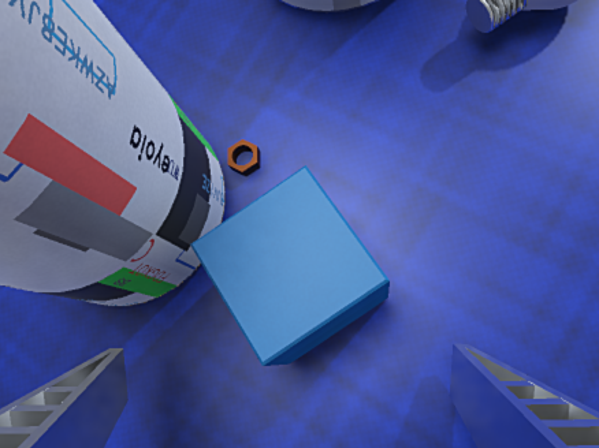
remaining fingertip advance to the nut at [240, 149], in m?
0.043 metres in the pointing direction.
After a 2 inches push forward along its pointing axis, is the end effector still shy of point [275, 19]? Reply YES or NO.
YES
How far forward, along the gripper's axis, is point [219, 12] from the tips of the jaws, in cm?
7.1 centimetres more.
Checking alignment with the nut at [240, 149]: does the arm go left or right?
Left, I think.
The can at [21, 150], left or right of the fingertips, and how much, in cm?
Maybe 4.0 centimetres left.
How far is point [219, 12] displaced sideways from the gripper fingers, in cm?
Something like 2.4 centimetres left.
